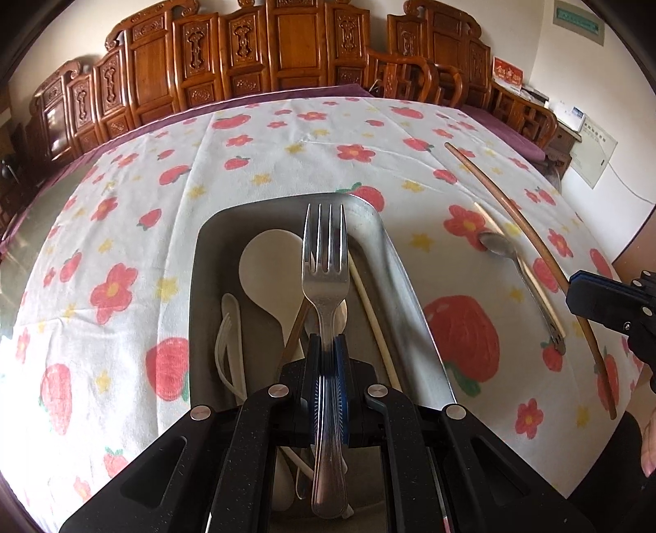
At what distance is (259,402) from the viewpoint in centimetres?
7.1

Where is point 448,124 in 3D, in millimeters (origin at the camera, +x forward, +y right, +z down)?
(445, 273, -349)

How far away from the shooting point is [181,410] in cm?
13.4

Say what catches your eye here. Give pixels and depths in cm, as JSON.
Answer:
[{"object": "light chopstick", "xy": [370, 315], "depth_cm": 17.6}, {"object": "pale rice paddle", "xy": [266, 266], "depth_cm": 17.4}, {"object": "grey tray", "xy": [392, 262], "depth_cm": 14.7}, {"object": "metal fork", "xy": [326, 286], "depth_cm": 13.9}, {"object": "white plastic fork", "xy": [218, 354], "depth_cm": 13.7}]

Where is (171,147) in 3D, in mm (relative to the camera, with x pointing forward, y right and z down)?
(347, -282, -237)

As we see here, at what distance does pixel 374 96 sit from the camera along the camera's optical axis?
873mm

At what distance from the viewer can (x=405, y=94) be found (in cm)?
69.0

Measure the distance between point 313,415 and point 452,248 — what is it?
0.21 meters

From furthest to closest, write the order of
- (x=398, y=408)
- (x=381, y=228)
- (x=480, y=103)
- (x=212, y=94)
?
(x=480, y=103), (x=212, y=94), (x=381, y=228), (x=398, y=408)

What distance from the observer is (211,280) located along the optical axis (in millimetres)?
161

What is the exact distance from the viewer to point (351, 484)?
11.6cm

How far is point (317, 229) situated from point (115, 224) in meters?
0.28

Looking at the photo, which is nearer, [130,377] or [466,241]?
[130,377]

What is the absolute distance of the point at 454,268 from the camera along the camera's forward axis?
210mm

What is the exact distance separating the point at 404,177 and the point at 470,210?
0.09 metres

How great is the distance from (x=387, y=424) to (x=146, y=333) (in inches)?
7.56

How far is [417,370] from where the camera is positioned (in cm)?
13.6

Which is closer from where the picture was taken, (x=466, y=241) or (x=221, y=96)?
(x=466, y=241)
